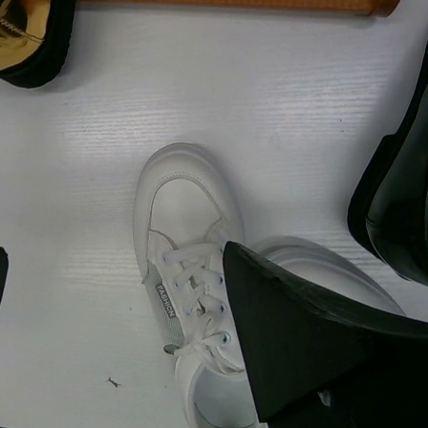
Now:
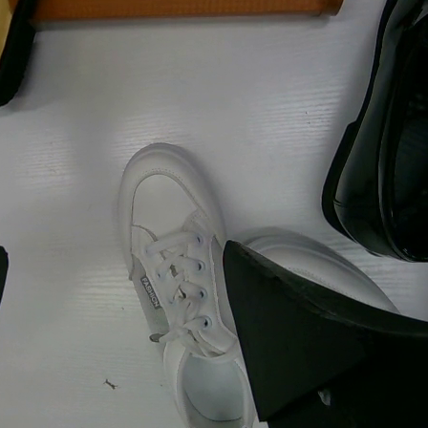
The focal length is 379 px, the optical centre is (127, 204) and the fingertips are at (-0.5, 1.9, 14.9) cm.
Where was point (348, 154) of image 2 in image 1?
[386, 169]
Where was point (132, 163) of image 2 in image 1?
[153, 163]
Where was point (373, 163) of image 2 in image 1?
[420, 187]
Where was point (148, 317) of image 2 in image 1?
[161, 324]
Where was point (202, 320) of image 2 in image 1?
[221, 336]
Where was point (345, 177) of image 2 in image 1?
[382, 194]
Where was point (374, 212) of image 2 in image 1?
[417, 240]
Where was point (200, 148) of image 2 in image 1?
[225, 150]
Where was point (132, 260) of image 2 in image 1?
[147, 265]
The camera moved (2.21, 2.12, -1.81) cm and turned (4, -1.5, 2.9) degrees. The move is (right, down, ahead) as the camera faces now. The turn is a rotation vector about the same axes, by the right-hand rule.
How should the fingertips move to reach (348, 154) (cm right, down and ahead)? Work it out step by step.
Match in image 1: (386, 169)
Lens distortion: small
Corrected for the turn = (386, 169) rotated by (-4, 1.5, -2.9) degrees = (398, 182)
Disparity in x = 398 - 348 = 50 px
Pixels from centre = 398 - 127 = 271 px
Depth = (focal length * move right - pixels from centre * move ahead) / disparity = (379 * 2.21 - 271 * (-1.81)) / 50 = (837.59 - (-490.51)) / 50 = 1328.1 / 50 = 26.6 cm
Right of the camera: about 15.7 cm
Down from the camera: about -3.5 cm
Offset = (right, down, depth) - fingertips = (15.7, -3.5, 26.6) - (-0.5, 1.9, 14.9) = (16.2, -5.4, 11.7) cm
Between the fingers? no
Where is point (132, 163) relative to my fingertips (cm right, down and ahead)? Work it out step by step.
Match in image 1: (153, 163)
Lens distortion: small
Corrected for the turn = (153, 163) rotated by (-4, 1.5, -2.9) degrees = (161, 188)
Disparity in x = 161 - 132 = 29 px
Pixels from centre = 161 - 127 = 34 px
Depth = (focal length * move right - pixels from centre * move ahead) / disparity = (379 * 2.21 - 34 * (-1.81)) / 29 = (837.59 - (-61.54)) / 29 = 899.13 / 29 = 31.0 cm
Right of the camera = (x - centre x) * depth / focal length = (132 - 127) * 31.0 / 379 = 0.4 cm
Down from the camera = (y - centre y) * depth / focal length = (163 - 204) * 31.0 / 379 = -3.4 cm
Offset = (right, down, depth) - fingertips = (0.4, -3.4, 31.0) - (-0.5, 1.9, 14.9) = (0.9, -5.3, 16.1) cm
Between the fingers? no
